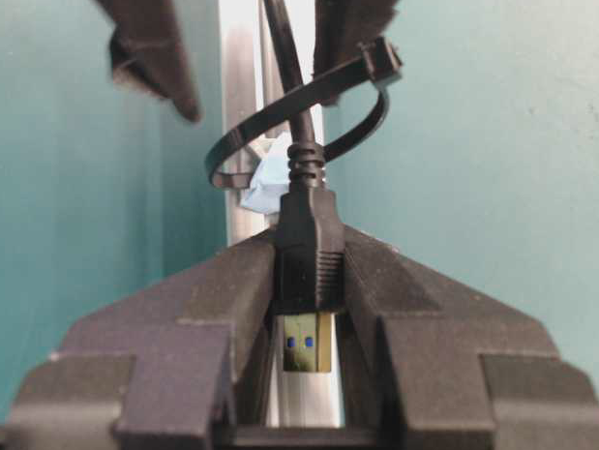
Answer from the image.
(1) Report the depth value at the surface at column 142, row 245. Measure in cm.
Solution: 20.0 cm.
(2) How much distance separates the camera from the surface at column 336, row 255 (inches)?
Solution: 5.0 in.
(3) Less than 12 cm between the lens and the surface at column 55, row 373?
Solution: Yes.
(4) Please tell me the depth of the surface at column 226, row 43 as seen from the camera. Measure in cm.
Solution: 18.4 cm.
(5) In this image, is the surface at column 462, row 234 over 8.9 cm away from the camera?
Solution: Yes.
